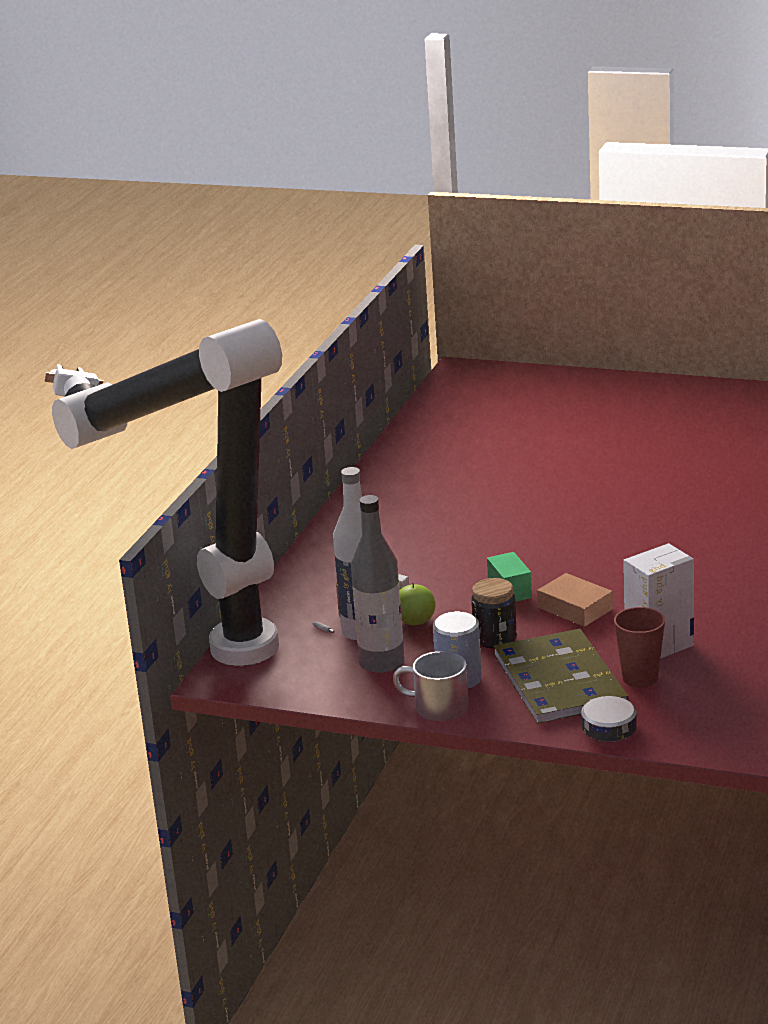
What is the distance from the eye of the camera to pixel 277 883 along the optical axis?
4019 millimetres

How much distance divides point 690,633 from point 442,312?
4.414ft

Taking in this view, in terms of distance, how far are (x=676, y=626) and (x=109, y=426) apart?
0.991 m

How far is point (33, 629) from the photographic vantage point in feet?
17.138

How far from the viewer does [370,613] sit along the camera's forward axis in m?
3.349

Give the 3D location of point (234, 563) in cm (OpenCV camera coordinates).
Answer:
(-24.4, 8.4, 337.0)

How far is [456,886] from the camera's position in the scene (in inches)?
164.31

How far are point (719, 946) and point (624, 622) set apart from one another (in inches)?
37.40

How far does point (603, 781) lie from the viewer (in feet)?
14.648

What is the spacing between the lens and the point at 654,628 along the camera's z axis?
3313 millimetres

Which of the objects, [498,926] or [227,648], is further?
[498,926]

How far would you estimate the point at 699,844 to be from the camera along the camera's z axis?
13.920 ft

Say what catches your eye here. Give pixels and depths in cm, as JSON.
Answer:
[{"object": "mug", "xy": [437, 685], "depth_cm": 322.7}, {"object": "bottle", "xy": [376, 595], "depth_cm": 333.2}]

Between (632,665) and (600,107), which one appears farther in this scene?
(600,107)

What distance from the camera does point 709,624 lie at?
3.464 m

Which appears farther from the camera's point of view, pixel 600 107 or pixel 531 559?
pixel 600 107

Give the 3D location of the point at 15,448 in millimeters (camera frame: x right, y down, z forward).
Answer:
(-1109, -191, 6209)

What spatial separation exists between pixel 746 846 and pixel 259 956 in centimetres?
103.0
